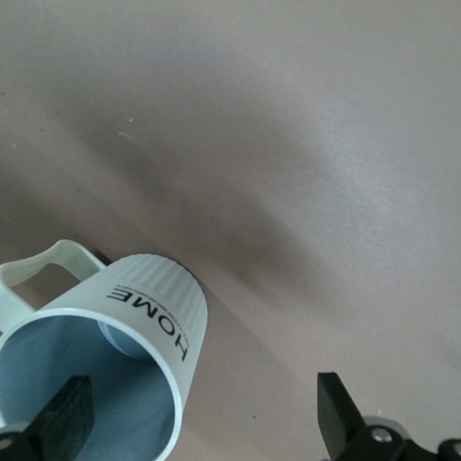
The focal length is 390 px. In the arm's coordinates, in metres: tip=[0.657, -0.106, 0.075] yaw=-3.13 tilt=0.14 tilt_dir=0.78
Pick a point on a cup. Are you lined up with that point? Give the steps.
Cup: at (128, 326)
Spot straight below the gripper: (225, 310)
Gap right in the image ≈ -0.028 m
Gap up in the image ≈ 0.029 m, ignoring height (the point only appears below the landing spot because of the viewpoint)
Image right, in the arm's axes = (cos(yaw), sin(yaw)) = (cos(-3.13), sin(-3.13)) = (-1.000, -0.012)
Image up, in the arm's axes = (-sin(yaw), cos(yaw)) = (0.012, -1.000)
Move = gap right × image right + gap up × image up = -0.028 × (-1.000, -0.012) + 0.029 × (0.012, -1.000) = (0.028, -0.029) m
Goal = tip + move = (0.657, -0.106) + (0.028, -0.029) = (0.685, -0.135) m
Distance to move = √(0.028² + (-0.029)²) = 0.040 m
Lined up (within 0.02 m)? 0.040 ≥ 0.02, so no
